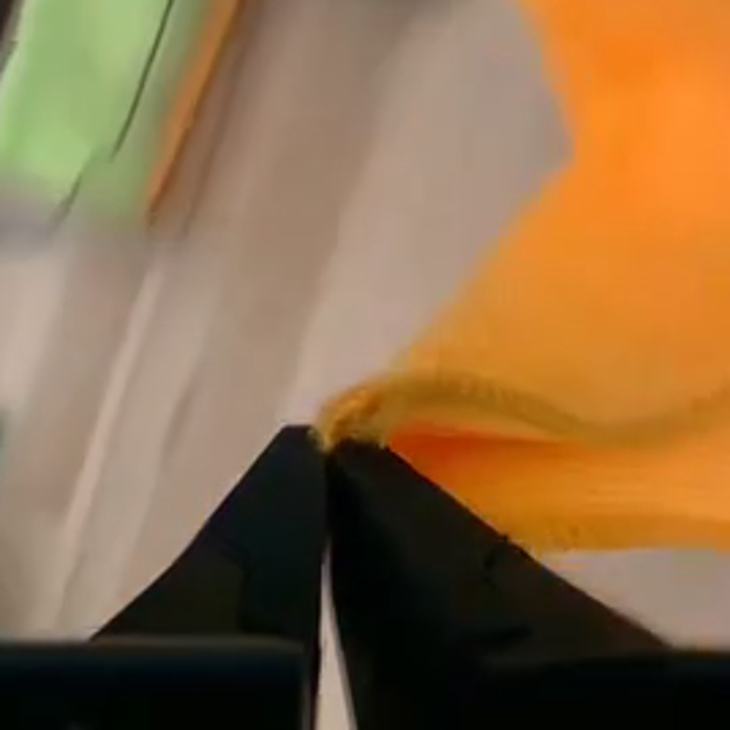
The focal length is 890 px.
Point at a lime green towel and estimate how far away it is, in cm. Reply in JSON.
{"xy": [93, 12], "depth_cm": 40.8}
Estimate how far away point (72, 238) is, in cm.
47.3
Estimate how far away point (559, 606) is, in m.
0.063
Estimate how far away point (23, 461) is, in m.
0.468
